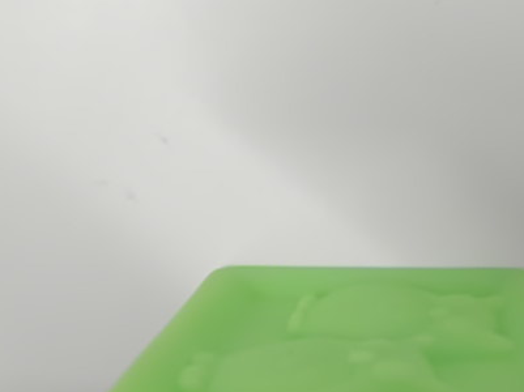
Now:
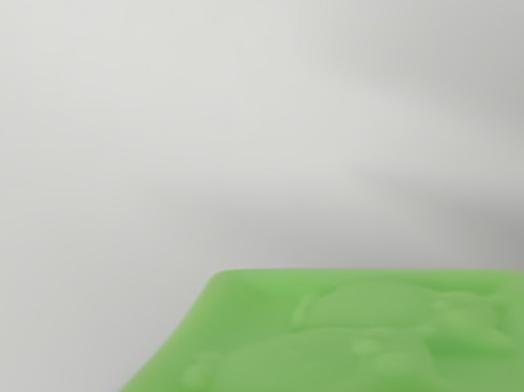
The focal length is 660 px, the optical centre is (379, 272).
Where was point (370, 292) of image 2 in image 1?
moved
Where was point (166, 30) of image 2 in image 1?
out of view
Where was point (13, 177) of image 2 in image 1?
out of view
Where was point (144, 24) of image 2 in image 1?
out of view
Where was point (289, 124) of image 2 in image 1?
out of view
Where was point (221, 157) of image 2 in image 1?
out of view
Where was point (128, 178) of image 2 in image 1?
out of view
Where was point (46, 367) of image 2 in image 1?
out of view
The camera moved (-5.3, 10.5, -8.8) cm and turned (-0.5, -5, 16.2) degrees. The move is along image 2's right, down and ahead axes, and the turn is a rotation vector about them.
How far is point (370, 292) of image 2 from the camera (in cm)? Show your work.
Match in image 1: it moved, so can't triangulate
Estimated depth ≈ 10.2 cm
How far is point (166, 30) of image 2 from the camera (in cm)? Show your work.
Match in image 1: out of view, so can't triangulate
Estimated depth ≈ 21.0 cm
